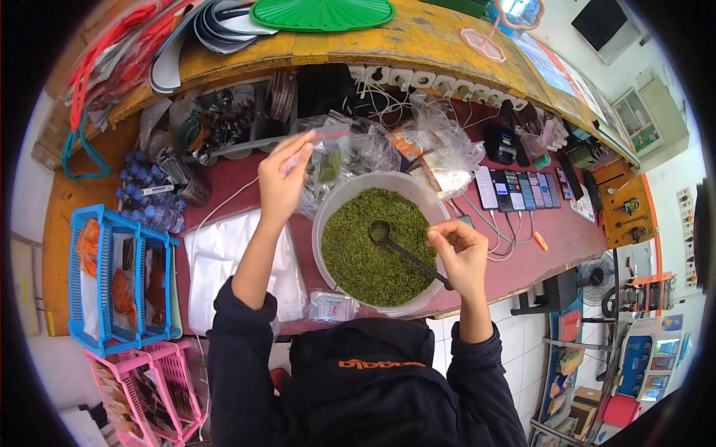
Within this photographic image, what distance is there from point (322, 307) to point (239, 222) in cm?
31.9

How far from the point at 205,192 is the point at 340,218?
0.444 meters

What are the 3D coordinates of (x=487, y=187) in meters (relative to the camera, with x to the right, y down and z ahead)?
(0.442, -0.170, 0.714)

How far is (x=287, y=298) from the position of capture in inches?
20.85

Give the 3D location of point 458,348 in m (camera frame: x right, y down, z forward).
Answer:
(0.165, 0.195, 0.336)

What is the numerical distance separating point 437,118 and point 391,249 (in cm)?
42.0

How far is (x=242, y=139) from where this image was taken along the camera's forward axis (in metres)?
0.569

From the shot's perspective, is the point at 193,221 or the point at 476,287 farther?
the point at 193,221

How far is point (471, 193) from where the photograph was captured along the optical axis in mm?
697

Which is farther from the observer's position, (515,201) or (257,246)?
(515,201)

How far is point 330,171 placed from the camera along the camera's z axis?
322mm

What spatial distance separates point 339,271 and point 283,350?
35.5 centimetres

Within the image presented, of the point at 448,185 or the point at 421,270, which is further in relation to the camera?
the point at 448,185

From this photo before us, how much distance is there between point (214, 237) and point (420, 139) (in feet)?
2.120

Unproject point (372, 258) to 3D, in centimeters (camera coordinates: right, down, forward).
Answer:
(1.9, 4.3, 41.9)

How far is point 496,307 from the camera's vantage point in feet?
4.880

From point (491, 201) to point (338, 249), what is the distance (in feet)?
1.964

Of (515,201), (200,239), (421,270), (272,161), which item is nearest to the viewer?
(272,161)

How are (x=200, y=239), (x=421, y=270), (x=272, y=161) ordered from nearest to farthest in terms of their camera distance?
(x=272, y=161), (x=421, y=270), (x=200, y=239)

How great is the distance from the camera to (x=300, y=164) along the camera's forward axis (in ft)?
0.861

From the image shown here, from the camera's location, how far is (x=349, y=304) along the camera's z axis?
571 millimetres

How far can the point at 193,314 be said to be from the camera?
1.558 ft

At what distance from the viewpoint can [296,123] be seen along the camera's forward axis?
0.537 meters
